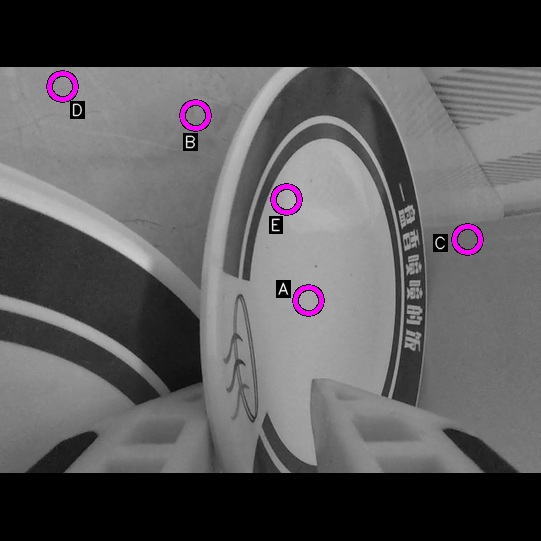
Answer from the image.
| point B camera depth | 9.9cm. |
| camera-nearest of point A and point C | Point A. |
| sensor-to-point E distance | 11.6cm. |
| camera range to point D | 7.3cm. |
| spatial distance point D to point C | 22.1cm. |
